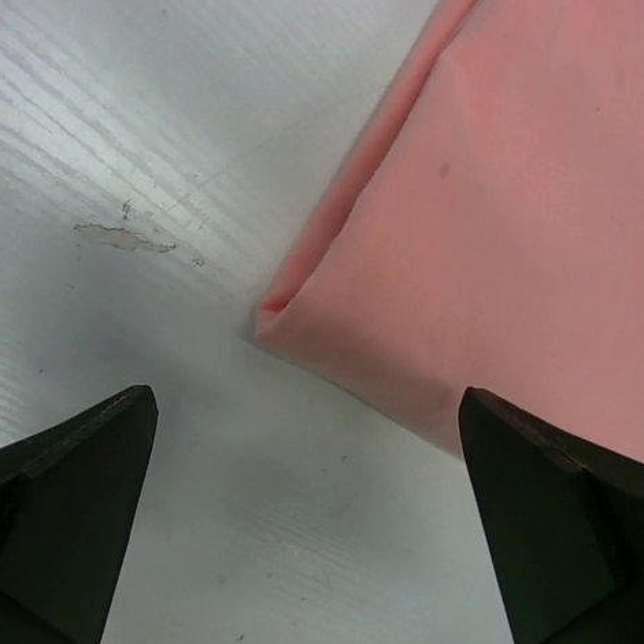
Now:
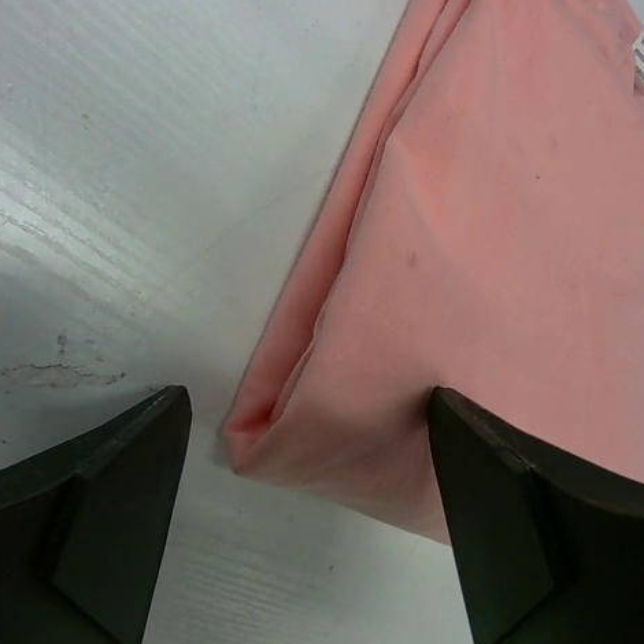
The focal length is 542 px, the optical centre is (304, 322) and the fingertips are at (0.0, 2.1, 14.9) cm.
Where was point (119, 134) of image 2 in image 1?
[191, 32]
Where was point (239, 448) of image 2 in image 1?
[260, 325]
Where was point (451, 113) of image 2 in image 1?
[510, 31]
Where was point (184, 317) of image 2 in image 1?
[233, 203]
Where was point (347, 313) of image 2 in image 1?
[371, 221]
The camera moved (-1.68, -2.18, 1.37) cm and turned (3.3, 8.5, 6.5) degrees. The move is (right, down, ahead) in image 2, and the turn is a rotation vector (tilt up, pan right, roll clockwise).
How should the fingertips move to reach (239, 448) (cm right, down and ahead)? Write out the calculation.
In image 1: (260, 325)
Lens distortion: small
Corrected for the turn = (260, 325) rotated by (-3.3, -8.5, -6.5) degrees = (180, 366)
Parallax in y = 366 - 448 = -82 px
Pixels from centre = 366 - 322 = 44 px
Depth = (focal length * move down - pixels from centre * move ahead) / parallax = (542 * (-2.18) - 44 * 1.37) / (-82) = (-1181.56 - 60.28) / (-82) = -1241.84 / (-82) = 15.1 cm
Right of the camera = (x - centre x) * depth / focal length = (239 - 304) * 15.1 / 542 = -1.8 cm
Down from the camera = (y - centre y) * depth / focal length = (448 - 322) * 15.1 / 542 = 3.5 cm
From the fingertips = (right, down, depth) - fingertips = (-1.8, 3.5, 15.1) - (0.0, 2.1, 14.9) = (-1.8, 1.4, 0.2) cm
Would the fingertips close on that exact spot? maybe
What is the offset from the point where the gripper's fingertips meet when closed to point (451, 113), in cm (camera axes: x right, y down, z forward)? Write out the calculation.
In image 1: (510, 31)
Lens distortion: small
Corrected for the turn = (510, 31) rotated by (-3.3, -8.5, -6.5) degrees = (388, 65)
Parallax in x = 388 - 451 = -63 px
Pixels from centre = 388 - 304 = 84 px
Depth = (focal length * move right - pixels from centre * move ahead) / parallax = (542 * (-1.68) - 84 * 1.37) / (-63) = (-910.56 - 115.08) / (-63) = -1025.64 / (-63) = 16.3 cm
Right of the camera = (x - centre x) * depth / focal length = (451 - 304) * 16.3 / 542 = 4.4 cm
Down from the camera = (y - centre y) * depth / focal length = (113 - 322) * 16.3 / 542 = -6.3 cm
From the fingertips = (right, down, depth) - fingertips = (4.4, -6.3, 16.3) - (0.0, 2.1, 14.9) = (4.4, -8.4, 1.4) cm
Would the fingertips close on that exact spot? no
